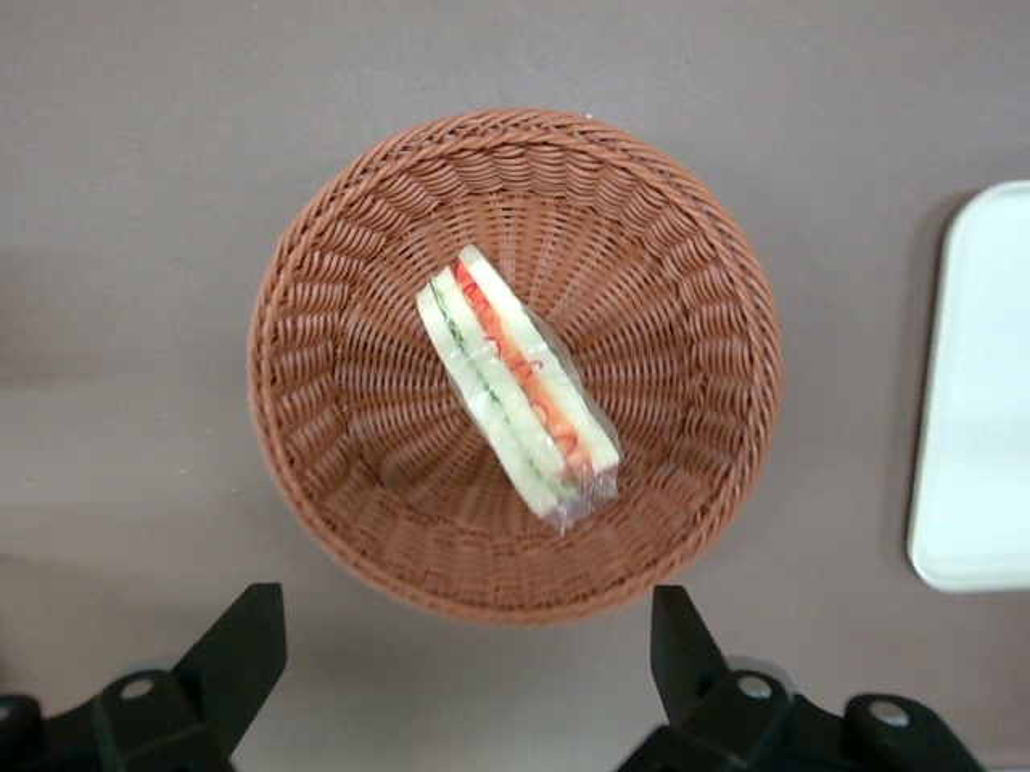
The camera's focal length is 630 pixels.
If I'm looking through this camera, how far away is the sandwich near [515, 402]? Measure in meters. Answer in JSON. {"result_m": 0.292}
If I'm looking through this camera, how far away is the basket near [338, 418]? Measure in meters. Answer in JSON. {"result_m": 0.389}
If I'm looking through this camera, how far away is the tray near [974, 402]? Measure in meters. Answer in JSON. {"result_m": 0.401}
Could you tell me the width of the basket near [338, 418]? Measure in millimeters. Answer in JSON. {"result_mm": 288}
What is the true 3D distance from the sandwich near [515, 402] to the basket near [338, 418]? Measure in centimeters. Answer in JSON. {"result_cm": 14.8}
